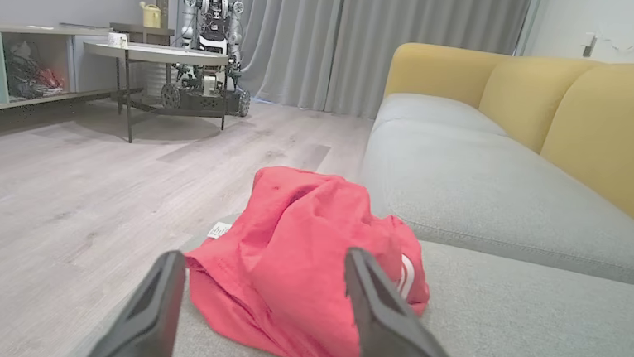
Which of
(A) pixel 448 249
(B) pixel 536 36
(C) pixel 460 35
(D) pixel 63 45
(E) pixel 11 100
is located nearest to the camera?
(A) pixel 448 249

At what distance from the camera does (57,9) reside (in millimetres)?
2408

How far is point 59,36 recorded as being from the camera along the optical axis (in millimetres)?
2152

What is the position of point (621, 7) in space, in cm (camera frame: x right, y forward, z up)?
(134.3, 202.2, 75.2)

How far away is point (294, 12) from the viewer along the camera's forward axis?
3.788 m

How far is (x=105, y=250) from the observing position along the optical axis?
1049mm

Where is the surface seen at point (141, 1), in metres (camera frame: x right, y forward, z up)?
(-1.401, 3.226, 1.417)

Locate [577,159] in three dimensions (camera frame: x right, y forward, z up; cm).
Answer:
(80.4, 137.0, 5.4)

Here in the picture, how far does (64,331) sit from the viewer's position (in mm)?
734

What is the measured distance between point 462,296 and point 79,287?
85.2 centimetres

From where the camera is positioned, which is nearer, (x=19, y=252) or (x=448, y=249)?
(x=448, y=249)

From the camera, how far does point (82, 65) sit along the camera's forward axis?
7.386 ft

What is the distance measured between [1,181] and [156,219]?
25.67 inches

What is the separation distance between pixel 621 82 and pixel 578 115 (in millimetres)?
175

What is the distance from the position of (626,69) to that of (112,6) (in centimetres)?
301.0

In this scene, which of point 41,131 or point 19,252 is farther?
point 41,131

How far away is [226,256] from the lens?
351mm

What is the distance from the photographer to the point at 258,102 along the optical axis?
392.0 cm

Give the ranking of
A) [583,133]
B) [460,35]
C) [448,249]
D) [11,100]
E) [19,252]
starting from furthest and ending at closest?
[460,35]
[11,100]
[583,133]
[19,252]
[448,249]

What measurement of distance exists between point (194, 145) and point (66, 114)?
0.961 meters

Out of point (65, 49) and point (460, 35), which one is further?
point (460, 35)

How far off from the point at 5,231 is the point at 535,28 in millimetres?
3440

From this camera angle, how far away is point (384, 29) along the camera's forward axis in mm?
3715
